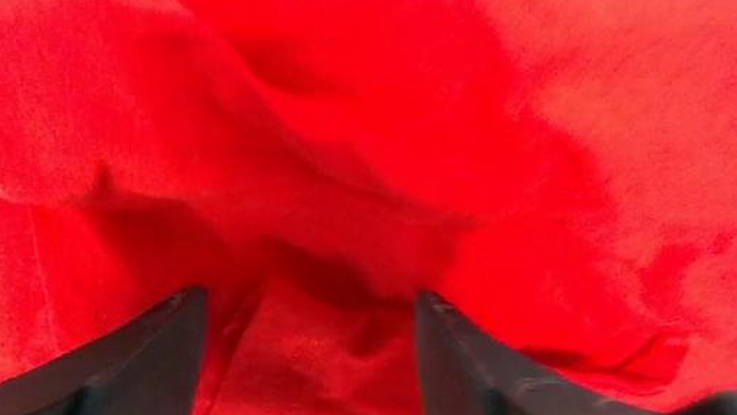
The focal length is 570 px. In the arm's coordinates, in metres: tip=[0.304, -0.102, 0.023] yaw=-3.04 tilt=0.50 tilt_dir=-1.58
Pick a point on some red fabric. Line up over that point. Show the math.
Red fabric: at (317, 104)
Where the gripper would land: (307, 302)
Gap right in the picture ≈ 0.003 m
Gap up in the picture ≈ 0.055 m
Picture right, in the arm's axes = (cos(yaw), sin(yaw)) = (cos(-3.04), sin(-3.04)) = (-0.995, -0.101)
Picture up, in the arm's axes = (-sin(yaw), cos(yaw)) = (0.101, -0.995)
Move = gap right × picture right + gap up × picture up = 0.003 × (-0.995, -0.101) + 0.055 × (0.101, -0.995) = (0.003, -0.055) m
Goal = tip + move = (0.304, -0.102) + (0.003, -0.055) = (0.307, -0.157) m
Distance to move = √(0.003² + (-0.055)²) = 0.055 m
Lined up to begin with (within 0.02 m)? 0.055 ≥ 0.02, so no
